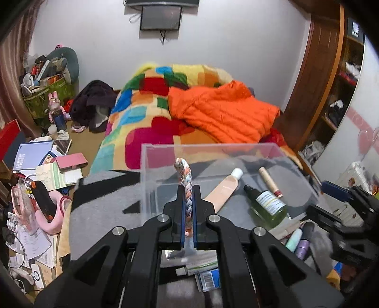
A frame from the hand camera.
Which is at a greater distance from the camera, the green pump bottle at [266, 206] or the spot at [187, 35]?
spot at [187, 35]
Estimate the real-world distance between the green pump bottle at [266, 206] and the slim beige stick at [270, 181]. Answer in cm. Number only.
9.7
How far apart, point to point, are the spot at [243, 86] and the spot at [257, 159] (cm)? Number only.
51.5
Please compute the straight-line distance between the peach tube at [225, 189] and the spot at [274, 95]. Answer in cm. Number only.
236.9
